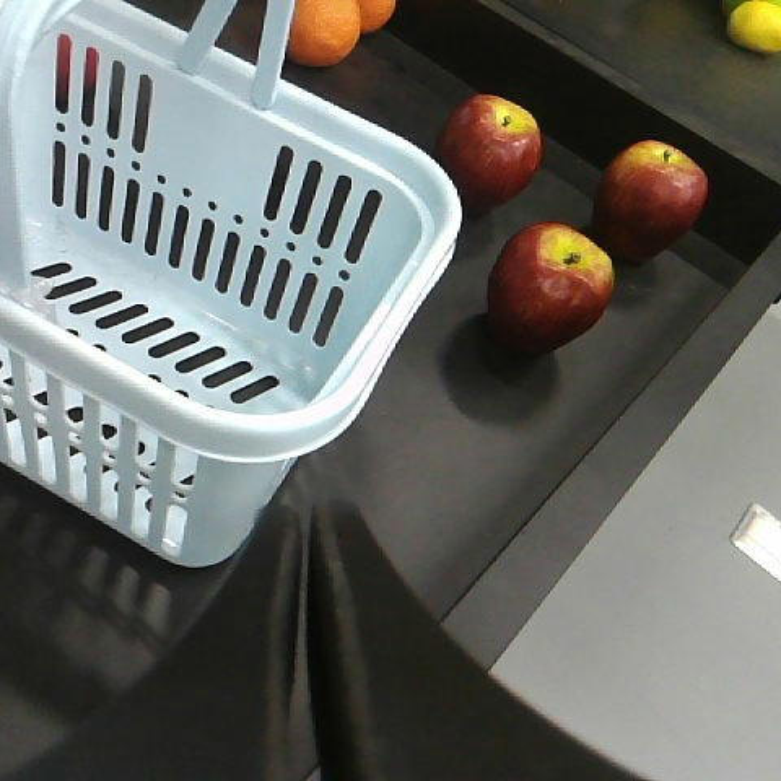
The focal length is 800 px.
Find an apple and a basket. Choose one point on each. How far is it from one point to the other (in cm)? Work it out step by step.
Apple: pixel (550, 280), depth: about 47.1 cm
Basket: pixel (109, 251), depth: about 47.9 cm
Offset in the image plane: about 26.0 cm
Depth offset = 47.9 - 47.1 = 0.8 cm
Total distance = sqrt(offset in the image plane^2 + depth offset^2) = sqrt(26.0^2 + 0.8^2) = 26.0 cm
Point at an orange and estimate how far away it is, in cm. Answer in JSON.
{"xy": [319, 36], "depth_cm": 66.2}
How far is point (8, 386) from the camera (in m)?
0.31
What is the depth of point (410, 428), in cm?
45.7
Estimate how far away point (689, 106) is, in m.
0.83
